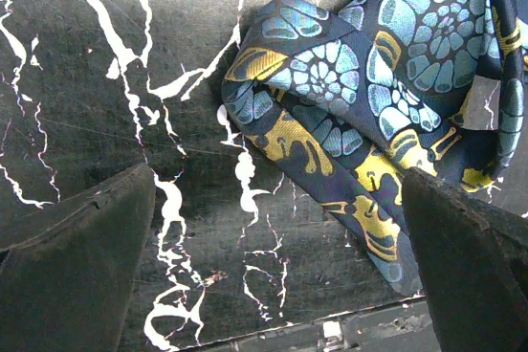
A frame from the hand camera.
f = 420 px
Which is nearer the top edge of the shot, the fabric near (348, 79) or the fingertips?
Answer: The fabric near (348, 79).
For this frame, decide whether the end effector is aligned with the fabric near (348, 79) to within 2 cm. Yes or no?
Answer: No.
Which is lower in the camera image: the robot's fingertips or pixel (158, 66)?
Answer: The robot's fingertips.
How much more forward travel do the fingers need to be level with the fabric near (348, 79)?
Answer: 2.4 cm.
